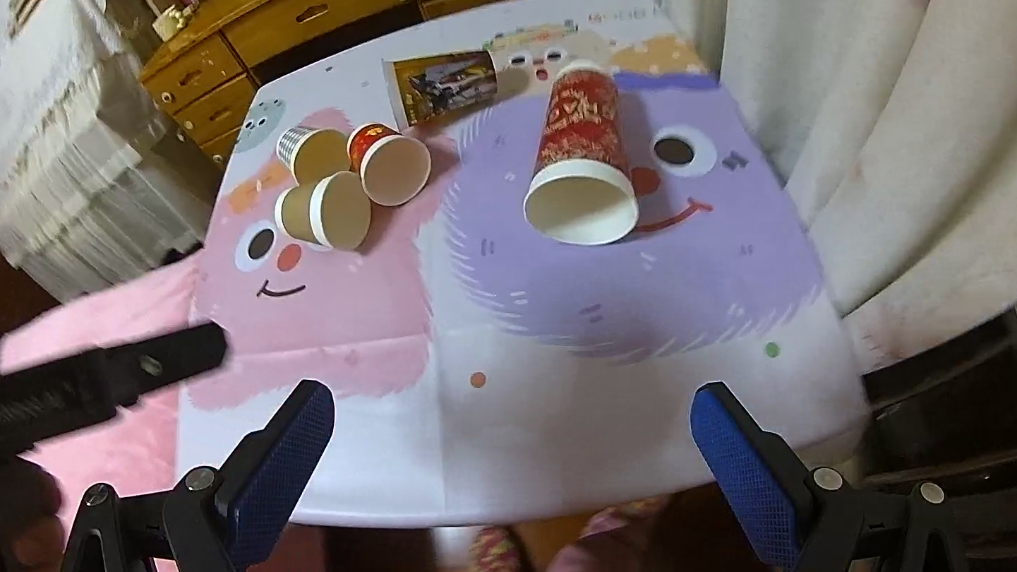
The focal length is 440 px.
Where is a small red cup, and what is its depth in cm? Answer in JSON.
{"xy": [389, 164], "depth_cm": 42.6}
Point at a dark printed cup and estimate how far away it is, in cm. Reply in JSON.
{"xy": [445, 90], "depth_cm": 46.3}
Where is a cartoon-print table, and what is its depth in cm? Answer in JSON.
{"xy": [530, 418], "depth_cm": 33.7}
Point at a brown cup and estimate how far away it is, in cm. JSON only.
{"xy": [325, 210], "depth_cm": 39.9}
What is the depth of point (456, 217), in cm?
43.9
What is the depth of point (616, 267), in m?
0.381
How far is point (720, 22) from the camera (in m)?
0.456
